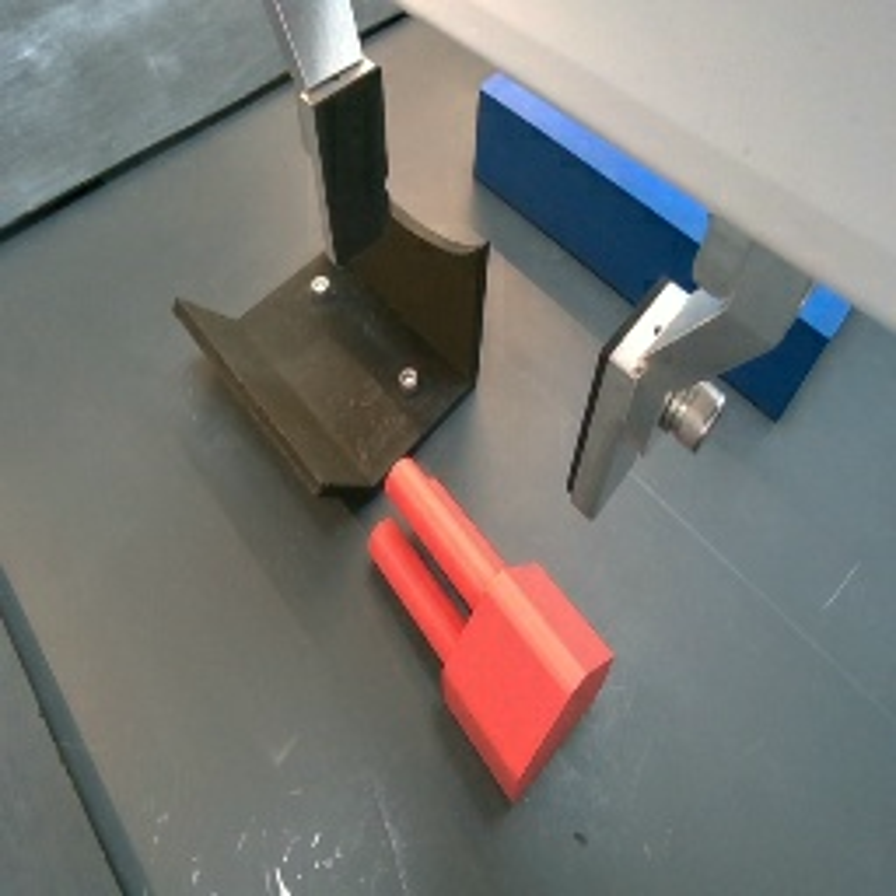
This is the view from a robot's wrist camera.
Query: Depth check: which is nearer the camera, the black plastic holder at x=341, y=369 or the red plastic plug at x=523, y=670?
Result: red plastic plug
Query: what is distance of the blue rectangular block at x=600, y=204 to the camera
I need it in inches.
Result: 12.5
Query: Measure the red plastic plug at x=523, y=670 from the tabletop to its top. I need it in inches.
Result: 2.1
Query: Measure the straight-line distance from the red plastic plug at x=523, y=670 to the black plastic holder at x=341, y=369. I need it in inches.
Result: 6.4
